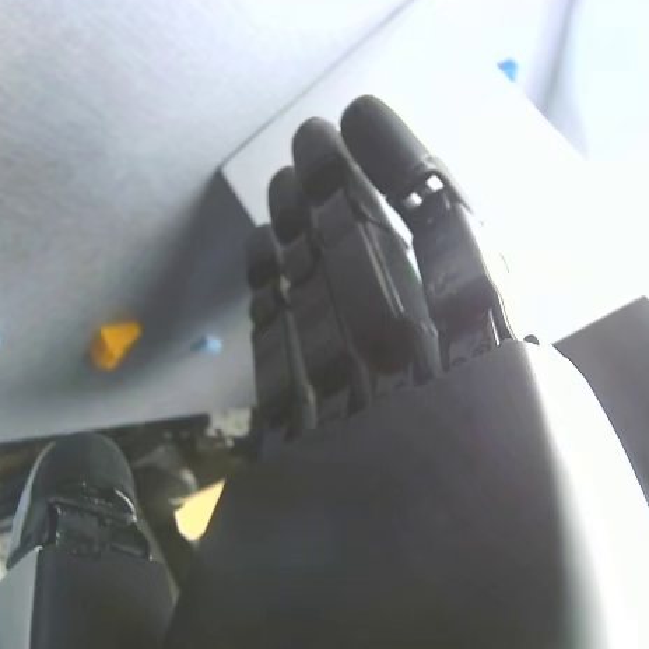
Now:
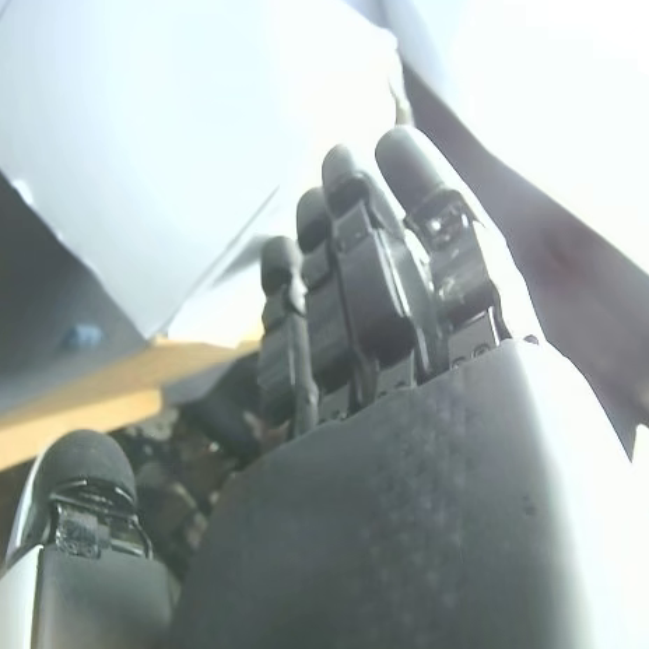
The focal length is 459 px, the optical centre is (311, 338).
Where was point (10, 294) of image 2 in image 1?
[180, 306]
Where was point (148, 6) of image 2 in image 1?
[434, 141]
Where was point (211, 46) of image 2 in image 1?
[486, 192]
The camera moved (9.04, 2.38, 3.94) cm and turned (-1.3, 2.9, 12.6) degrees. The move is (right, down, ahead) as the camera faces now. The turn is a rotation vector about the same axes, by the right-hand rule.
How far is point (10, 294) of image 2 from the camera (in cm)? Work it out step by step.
In image 1: (180, 306)
Lens distortion: small
With the camera's turn undone = (180, 306) rotated by (1.3, -2.9, -12.6) degrees = (149, 327)
Shift in x = 149 − 10 = 139 px
Pixels from centre = 149 − 311 = -162 px
Depth = (focal length × move right − pixels from centre × move ahead) / shift = (459 × 9.04 − (-162) × 3.94) / 139 = (4149.36 − (-638.28)) / 139 = 4787.64 / 139 = 34.4 cm
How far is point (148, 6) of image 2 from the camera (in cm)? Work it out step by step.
In image 1: (434, 141)
Lens distortion: small
With the camera's turn undone = (434, 141) rotated by (1.3, -2.9, -12.6) degrees = (364, 111)
Shift in x = 364 − 148 = 216 px
Pixels from centre = 364 − 311 = 53 px
Depth = (focal length × move right − pixels from centre × move ahead) / shift = (459 × 9.04 − 53 × 3.94) / 216 = (4149.36 − 208.82) / 216 = 3940.54 / 216 = 18.2 cm
